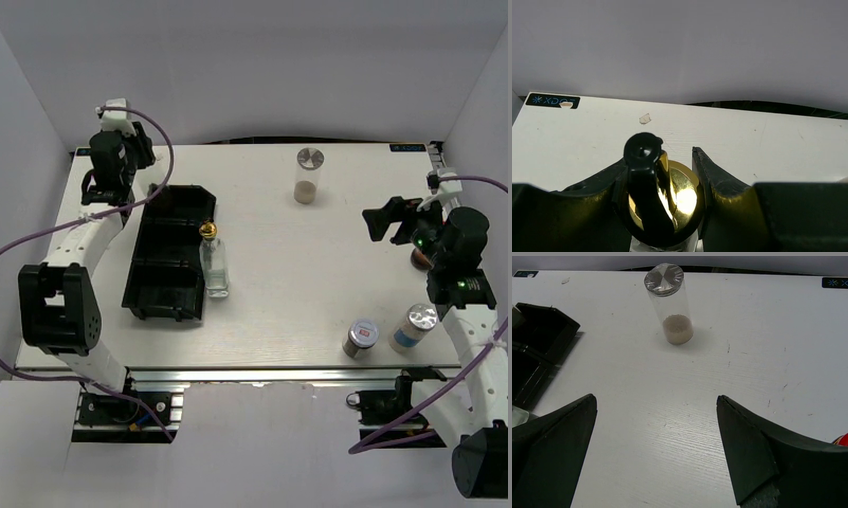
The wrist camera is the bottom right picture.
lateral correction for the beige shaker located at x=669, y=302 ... right
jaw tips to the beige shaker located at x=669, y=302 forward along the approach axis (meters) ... 0.261
